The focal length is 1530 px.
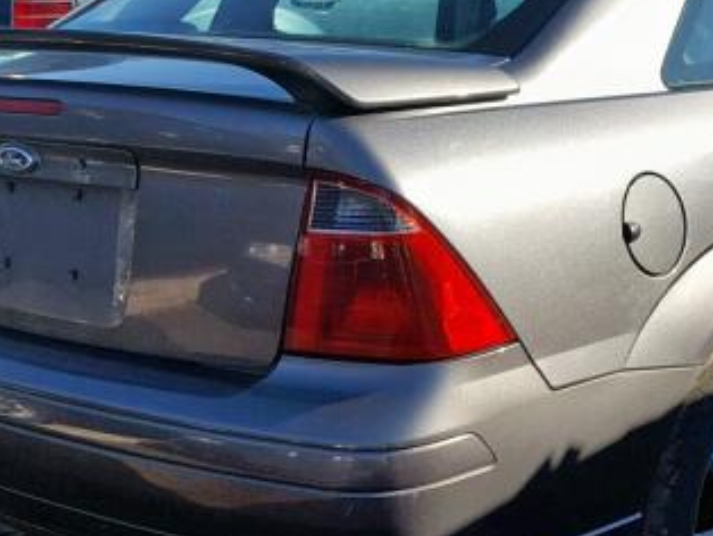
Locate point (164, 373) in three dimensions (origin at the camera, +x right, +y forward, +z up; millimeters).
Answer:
(-327, 2660, -181)

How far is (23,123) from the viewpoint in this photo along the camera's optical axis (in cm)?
280

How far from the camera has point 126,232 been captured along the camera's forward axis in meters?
2.71

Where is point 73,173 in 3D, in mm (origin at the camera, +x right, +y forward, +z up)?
(-498, 2761, 167)

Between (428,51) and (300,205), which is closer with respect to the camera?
(300,205)

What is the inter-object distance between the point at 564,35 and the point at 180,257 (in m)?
0.82

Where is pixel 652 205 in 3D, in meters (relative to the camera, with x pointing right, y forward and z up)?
(0.54, 2.73, 0.11)

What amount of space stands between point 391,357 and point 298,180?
32 centimetres

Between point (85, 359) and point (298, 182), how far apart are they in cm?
57

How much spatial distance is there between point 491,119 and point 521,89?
0.11 metres

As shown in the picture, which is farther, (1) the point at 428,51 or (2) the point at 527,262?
(1) the point at 428,51

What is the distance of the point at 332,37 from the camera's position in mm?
3292

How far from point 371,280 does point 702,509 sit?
987 millimetres

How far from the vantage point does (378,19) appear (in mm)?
3333

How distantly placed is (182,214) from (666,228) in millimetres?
865

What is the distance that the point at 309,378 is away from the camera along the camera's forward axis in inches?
98.0

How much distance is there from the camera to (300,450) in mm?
2437

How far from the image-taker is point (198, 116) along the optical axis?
258 cm

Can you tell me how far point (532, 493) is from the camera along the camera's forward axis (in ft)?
8.40

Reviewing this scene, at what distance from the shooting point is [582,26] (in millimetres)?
2838
